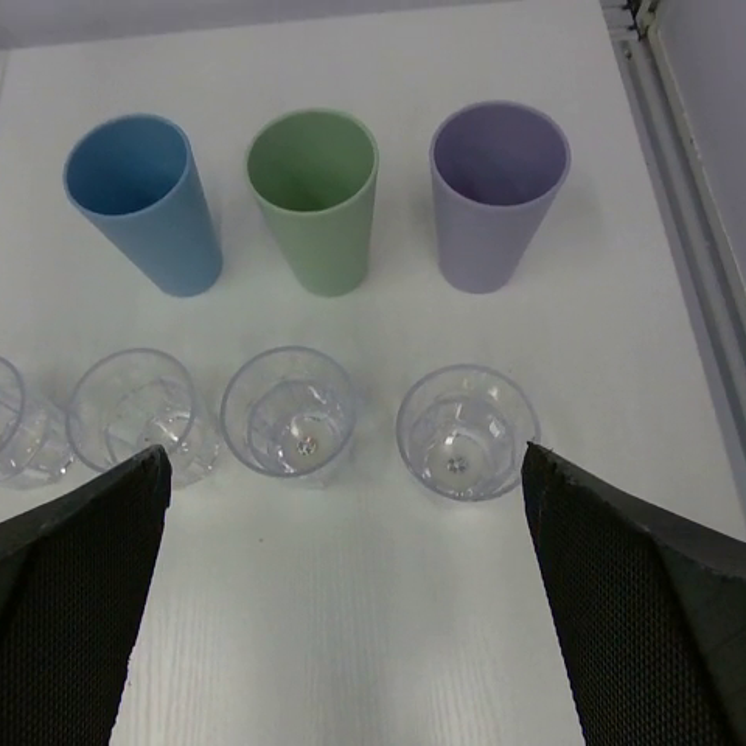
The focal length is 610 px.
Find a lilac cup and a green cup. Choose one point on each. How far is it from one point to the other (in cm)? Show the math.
Lilac cup: pixel (499, 154), depth ≈ 41.6 cm
Green cup: pixel (313, 159), depth ≈ 43.1 cm
Gap across the image ≈ 12.9 cm
Depth gap = 43.1 − 41.6 = 1.5 cm
Straight-line distance = √(gap across the image² + depth gap²) = √(12.9² + 1.5²) = 13.0 cm
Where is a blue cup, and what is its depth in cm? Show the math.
Position in the image: (129, 174)
Edge pixels: (91, 131), (221, 260)
Size in the image = √((221 − 91)² + (260 − 131)²) = 183 px
True size ≈ 12.9 cm
Distance = focal length × true size / size in the image = 610 × 12.9 / 183 = 43.0 cm
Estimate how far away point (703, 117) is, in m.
0.55
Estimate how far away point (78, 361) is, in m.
0.49
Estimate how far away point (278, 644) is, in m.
0.40
